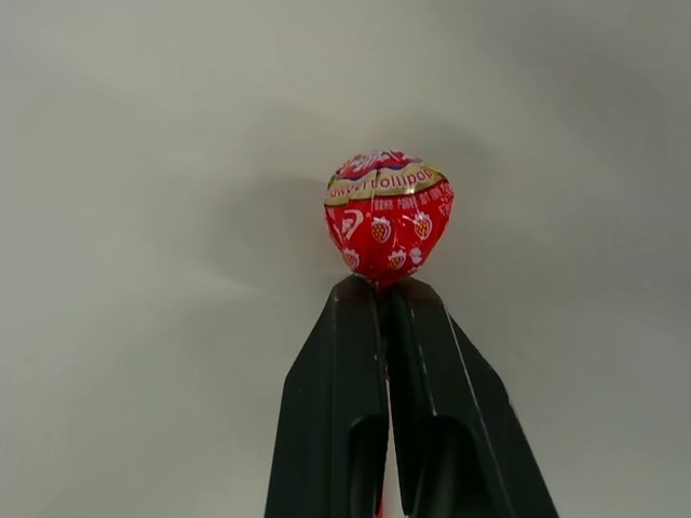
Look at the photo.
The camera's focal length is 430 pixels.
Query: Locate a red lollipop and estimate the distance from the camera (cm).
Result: (385, 216), 8.2 cm
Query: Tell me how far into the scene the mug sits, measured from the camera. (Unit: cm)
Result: No mug in this image.
